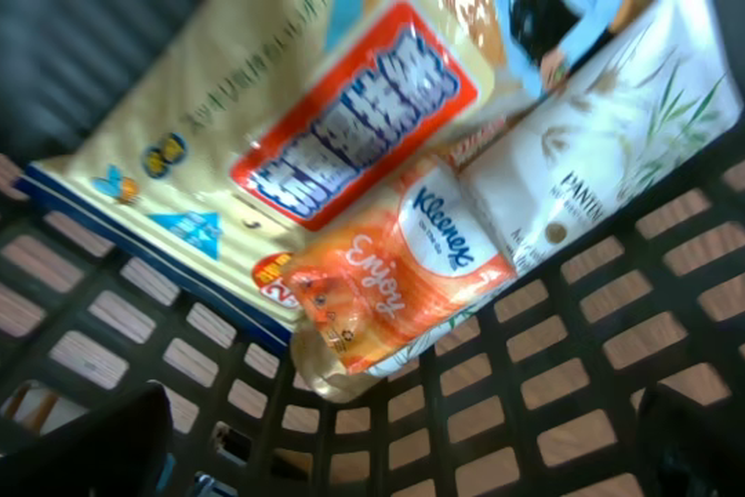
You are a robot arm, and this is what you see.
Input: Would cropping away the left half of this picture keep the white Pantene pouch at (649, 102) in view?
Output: yes
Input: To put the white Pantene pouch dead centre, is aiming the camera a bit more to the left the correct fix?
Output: no
